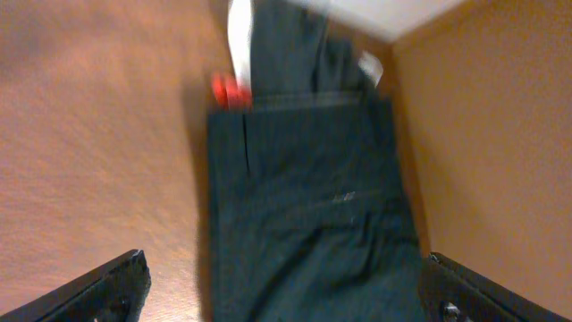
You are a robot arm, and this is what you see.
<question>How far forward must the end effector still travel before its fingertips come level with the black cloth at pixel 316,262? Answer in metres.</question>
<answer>0.161</answer>
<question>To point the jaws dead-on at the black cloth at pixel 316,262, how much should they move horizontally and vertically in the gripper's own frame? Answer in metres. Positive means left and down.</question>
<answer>[-0.034, 0.153]</answer>
